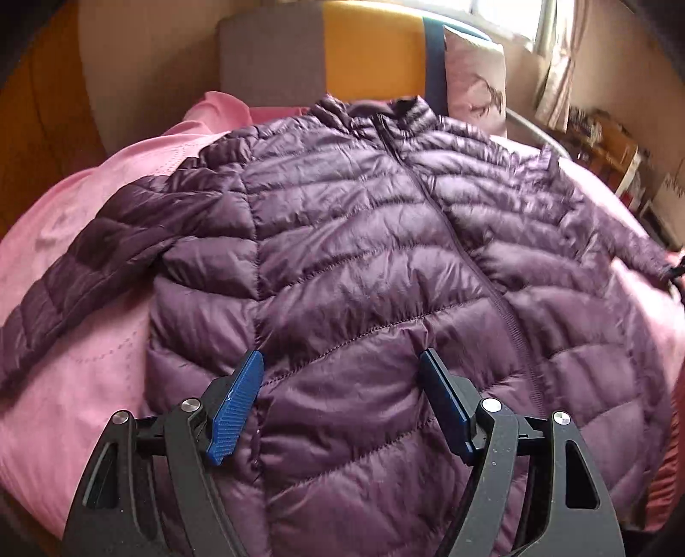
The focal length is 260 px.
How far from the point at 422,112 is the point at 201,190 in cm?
31.7

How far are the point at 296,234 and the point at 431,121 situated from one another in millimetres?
284

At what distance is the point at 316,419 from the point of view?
114mm

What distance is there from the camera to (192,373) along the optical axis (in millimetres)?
128

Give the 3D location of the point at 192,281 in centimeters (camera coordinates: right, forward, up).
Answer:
(-10.1, 16.0, 0.5)

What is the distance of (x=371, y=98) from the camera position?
856 mm

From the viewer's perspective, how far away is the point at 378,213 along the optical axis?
0.648ft

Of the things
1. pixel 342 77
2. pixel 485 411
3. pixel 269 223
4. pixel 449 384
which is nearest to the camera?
pixel 485 411

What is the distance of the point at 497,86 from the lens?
0.749 meters

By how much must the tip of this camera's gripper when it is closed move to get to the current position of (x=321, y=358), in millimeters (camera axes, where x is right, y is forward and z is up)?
(-10, 1, 0)

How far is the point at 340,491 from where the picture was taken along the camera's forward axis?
0.094 metres

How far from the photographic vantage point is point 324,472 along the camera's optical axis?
0.330 ft

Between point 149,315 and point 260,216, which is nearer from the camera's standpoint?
point 149,315

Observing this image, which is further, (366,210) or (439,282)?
(366,210)

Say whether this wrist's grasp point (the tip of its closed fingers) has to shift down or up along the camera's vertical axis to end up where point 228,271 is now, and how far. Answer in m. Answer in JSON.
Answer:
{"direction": "up", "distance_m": 0.046}

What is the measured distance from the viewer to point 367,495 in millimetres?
93

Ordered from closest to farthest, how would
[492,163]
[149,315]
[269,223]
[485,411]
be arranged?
[485,411], [149,315], [269,223], [492,163]

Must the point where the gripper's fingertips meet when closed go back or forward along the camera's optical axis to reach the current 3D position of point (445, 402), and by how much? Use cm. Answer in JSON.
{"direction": "back", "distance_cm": 4.3}

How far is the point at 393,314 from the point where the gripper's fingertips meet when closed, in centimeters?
3.7

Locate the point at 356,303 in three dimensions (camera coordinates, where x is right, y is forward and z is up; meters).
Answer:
(0.008, 0.149, -0.008)

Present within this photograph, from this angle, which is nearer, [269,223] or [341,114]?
[269,223]

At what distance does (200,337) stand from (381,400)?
10.6 cm

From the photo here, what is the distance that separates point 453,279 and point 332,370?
0.092 metres

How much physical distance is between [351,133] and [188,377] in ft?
1.019

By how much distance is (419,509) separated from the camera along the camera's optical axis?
8.7cm

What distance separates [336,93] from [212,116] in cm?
47.7

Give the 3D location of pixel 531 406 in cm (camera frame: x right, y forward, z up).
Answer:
(10.3, 10.8, -6.4)
